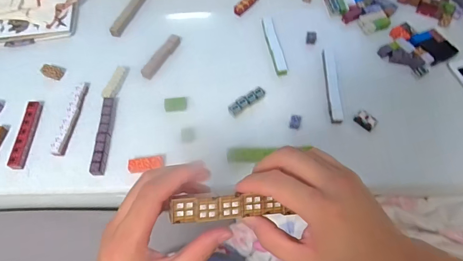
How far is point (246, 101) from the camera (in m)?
0.65
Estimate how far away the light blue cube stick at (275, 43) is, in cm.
72.8
